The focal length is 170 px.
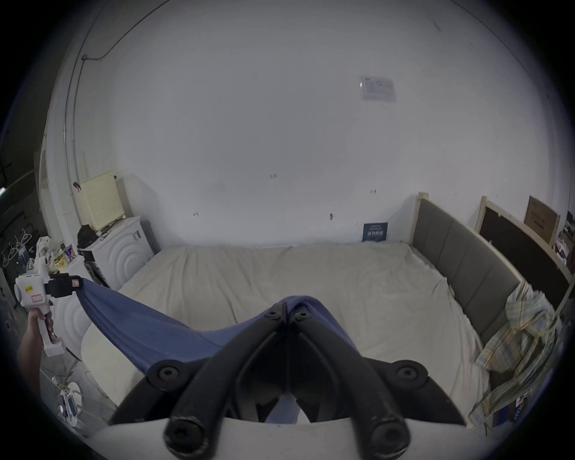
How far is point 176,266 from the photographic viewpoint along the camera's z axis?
997 millimetres

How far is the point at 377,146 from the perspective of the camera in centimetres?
83.6

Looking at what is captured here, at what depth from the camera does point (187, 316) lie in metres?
0.631

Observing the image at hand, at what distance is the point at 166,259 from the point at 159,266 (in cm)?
9.0

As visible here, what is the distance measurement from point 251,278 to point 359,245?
68.8 cm

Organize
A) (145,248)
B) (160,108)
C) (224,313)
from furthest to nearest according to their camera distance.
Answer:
1. (145,248)
2. (160,108)
3. (224,313)

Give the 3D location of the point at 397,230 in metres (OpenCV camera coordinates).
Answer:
(0.773, 0.004, 1.041)

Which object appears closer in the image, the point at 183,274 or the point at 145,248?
the point at 183,274

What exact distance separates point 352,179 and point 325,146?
25.4 centimetres

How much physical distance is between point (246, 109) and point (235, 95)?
11.9 centimetres

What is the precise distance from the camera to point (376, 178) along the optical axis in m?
0.919

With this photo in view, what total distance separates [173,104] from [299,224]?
1.259 meters

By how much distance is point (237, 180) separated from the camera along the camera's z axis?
1.023 meters

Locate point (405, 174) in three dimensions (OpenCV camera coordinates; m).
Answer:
(0.746, -0.353, 0.875)

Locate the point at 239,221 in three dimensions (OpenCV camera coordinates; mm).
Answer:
(-331, -63, 1150)

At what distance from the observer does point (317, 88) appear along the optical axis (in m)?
0.727

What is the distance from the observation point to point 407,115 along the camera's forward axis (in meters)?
0.708

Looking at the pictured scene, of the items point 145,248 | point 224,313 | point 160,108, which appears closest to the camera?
point 224,313

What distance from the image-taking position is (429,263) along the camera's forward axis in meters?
0.697

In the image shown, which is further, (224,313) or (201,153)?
(201,153)

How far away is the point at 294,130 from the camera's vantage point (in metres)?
0.857

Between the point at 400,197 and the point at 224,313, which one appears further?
the point at 400,197

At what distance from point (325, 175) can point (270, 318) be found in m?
0.970
